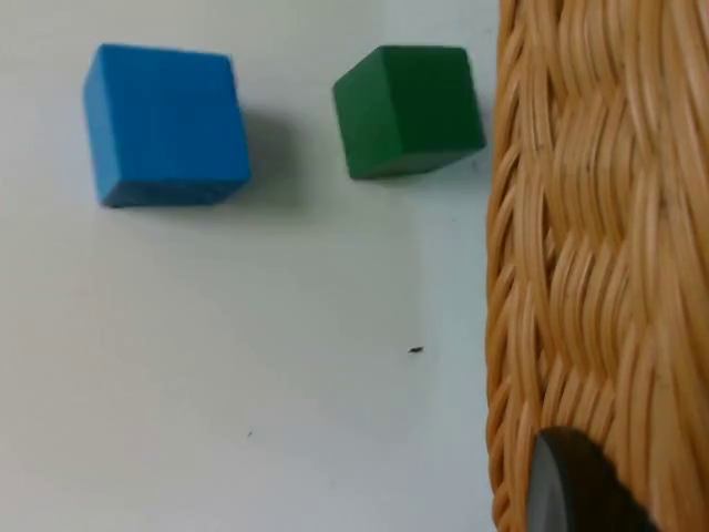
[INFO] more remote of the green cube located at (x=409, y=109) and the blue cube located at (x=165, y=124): The green cube
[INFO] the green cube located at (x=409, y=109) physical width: 6.9cm
